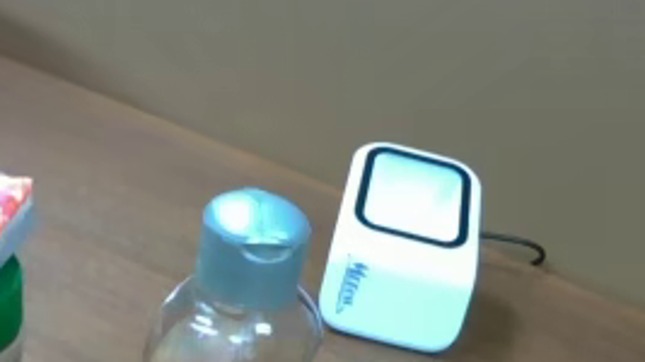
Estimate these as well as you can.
Kindly provide the distance between the spot at (549, 334) and the spot at (126, 182). Answer in cm.
Answer:
33.4 cm
Okay, the spot at (549, 334) versus the spot at (276, 273): which one's closer to the camera?
Answer:
the spot at (276, 273)
If I'm looking through this camera, how far away is the spot at (44, 112)? Answer in cm.
Answer:
70.6 cm
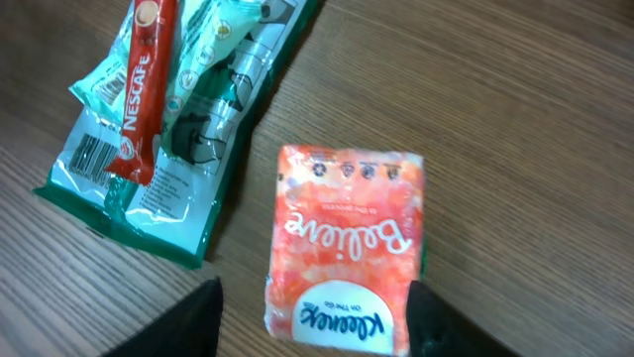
Kindly provide the distance between the spot at (127, 251) and the spot at (180, 189). Answer in cm.
Answer:
7.3 cm
If I'm looking through this camera, how far away is the spot at (135, 83)? Answer in cm.
Answer:
19.3 cm
